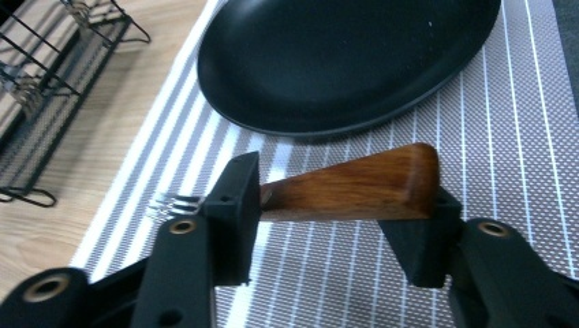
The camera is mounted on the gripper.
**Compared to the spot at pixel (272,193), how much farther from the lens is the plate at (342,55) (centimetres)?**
10.9

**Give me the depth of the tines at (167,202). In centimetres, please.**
21.1

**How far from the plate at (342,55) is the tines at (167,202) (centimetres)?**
16.6

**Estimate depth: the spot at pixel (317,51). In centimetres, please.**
22.8

